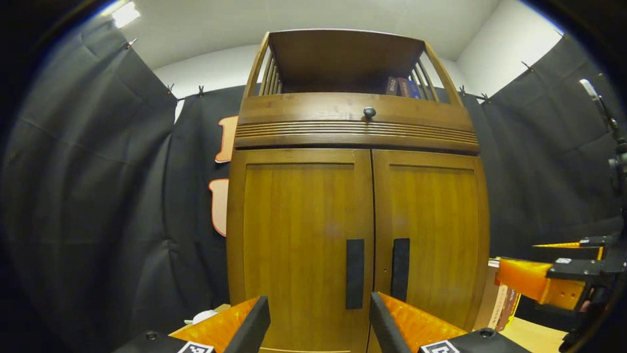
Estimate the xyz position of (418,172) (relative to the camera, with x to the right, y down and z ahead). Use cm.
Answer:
(21.6, -1.5, 40.5)

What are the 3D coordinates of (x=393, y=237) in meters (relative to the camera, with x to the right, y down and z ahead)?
(0.154, 0.130, 0.373)

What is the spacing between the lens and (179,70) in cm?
175.4

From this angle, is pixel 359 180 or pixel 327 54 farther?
pixel 327 54

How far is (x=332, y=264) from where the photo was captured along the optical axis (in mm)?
362

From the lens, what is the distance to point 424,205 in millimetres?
388

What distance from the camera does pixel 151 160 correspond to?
0.893 m

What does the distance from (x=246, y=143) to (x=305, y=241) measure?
0.843 feet

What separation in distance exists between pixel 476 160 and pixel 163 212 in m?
1.293

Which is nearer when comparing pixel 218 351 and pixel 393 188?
pixel 218 351

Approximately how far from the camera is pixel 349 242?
33.4 centimetres

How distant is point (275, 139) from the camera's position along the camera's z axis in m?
0.434

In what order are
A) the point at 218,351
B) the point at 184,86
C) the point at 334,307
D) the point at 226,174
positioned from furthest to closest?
the point at 184,86, the point at 226,174, the point at 334,307, the point at 218,351

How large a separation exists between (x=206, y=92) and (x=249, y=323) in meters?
1.529

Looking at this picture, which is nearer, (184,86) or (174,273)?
(174,273)

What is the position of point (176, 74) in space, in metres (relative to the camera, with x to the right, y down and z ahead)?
(-1.470, -1.306, 1.727)

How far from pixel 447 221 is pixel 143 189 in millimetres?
1202

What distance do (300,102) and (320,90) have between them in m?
0.523

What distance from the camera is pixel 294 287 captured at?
13.85 inches

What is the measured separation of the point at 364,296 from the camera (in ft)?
1.098

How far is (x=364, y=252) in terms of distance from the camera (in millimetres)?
330

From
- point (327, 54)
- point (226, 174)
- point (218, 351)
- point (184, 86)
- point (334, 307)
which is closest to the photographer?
point (218, 351)
